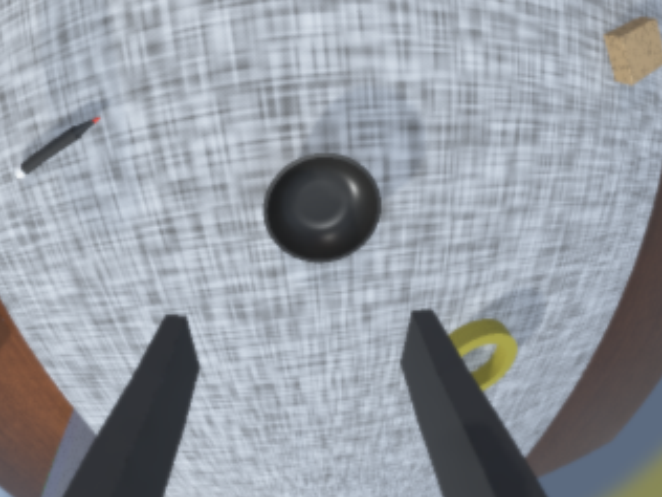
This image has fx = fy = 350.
the box located at (623, 55) distance to camera (meters) ... 0.206
depth at the bowl located at (321, 208) (meters) ... 0.257
camera depth of the pen located at (53, 147) (meters) ... 0.190
the surface at (70, 175) → the pen located at (53, 147) length (meters) ... 0.028
the surface at (296, 63) depth value (meters) ... 0.209
